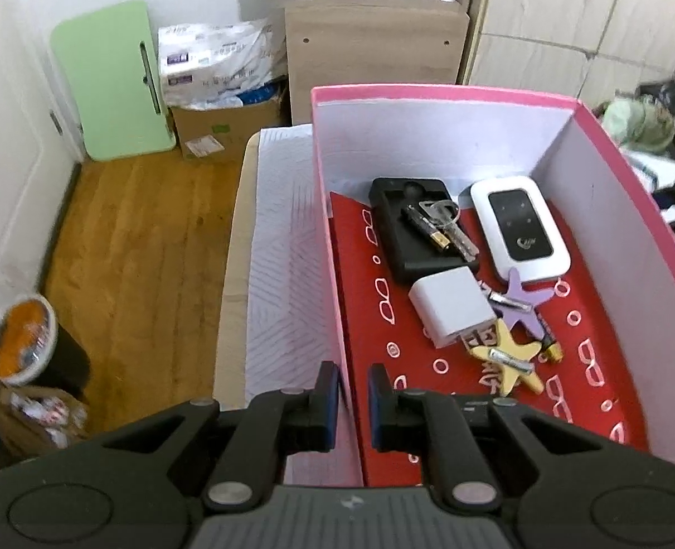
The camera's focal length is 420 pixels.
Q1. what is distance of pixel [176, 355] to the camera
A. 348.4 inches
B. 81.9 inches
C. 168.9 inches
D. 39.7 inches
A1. D

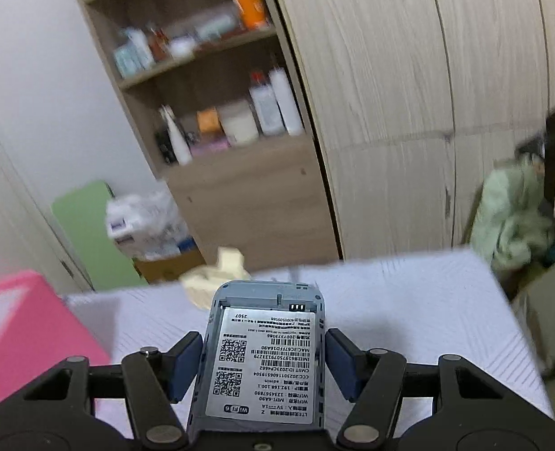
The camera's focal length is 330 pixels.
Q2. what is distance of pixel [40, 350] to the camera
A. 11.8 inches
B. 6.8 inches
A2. B

